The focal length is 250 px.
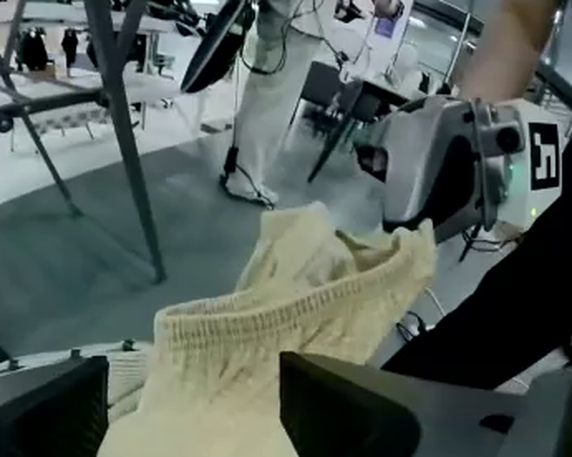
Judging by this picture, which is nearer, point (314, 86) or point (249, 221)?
point (249, 221)

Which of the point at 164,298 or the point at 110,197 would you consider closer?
the point at 164,298

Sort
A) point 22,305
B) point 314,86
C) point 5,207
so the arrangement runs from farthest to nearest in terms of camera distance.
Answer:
1. point 314,86
2. point 5,207
3. point 22,305

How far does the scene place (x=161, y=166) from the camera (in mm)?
1220

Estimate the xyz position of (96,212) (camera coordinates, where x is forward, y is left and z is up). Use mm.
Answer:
(754, 697, 65)

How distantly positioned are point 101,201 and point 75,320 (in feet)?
1.81

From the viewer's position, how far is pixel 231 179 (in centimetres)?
123.1

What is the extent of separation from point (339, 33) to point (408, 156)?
4.08m

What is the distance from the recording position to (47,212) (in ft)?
2.08

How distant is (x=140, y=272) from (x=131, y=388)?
2.016ft

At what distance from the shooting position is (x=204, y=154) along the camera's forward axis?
60.53 inches

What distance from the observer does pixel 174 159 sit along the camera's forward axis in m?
1.33

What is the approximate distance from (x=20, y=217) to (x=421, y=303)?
1803mm

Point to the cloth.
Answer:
(226, 386)

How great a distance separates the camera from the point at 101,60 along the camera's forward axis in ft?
0.64

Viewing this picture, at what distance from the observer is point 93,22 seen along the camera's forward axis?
0.526 ft

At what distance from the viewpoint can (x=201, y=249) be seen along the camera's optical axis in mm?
860

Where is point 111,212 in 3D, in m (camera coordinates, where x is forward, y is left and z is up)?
(0.792, 0.651, 0.065)
